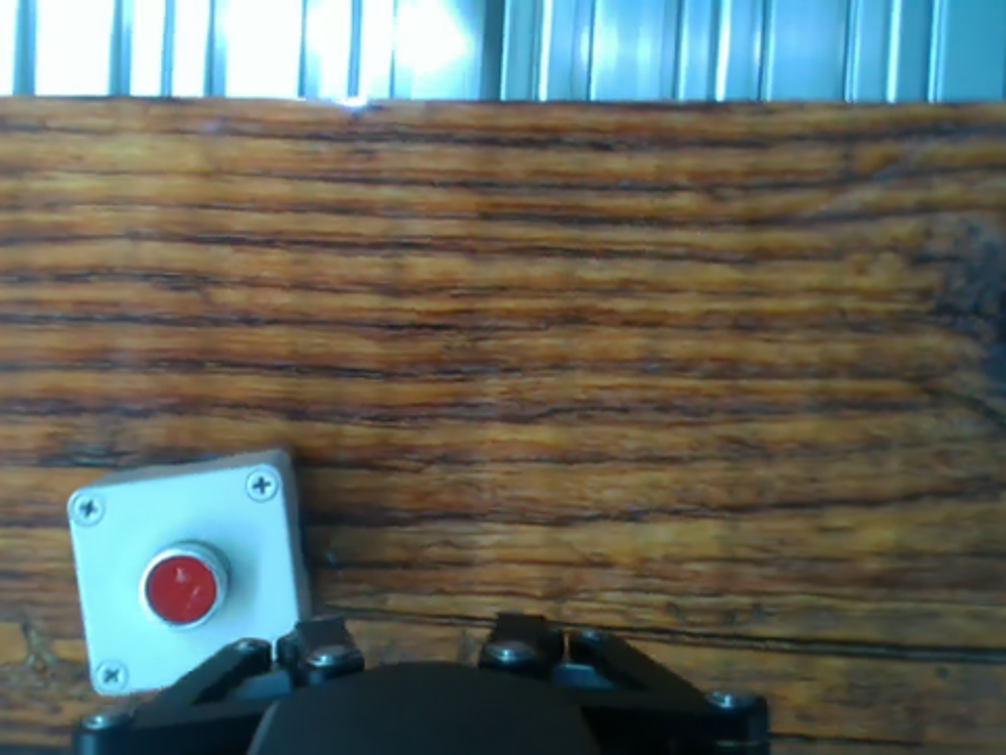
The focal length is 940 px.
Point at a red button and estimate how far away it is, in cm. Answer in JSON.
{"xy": [183, 584], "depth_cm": 31.1}
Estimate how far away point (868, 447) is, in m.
0.420
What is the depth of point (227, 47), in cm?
39.9
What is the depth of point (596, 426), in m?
0.412
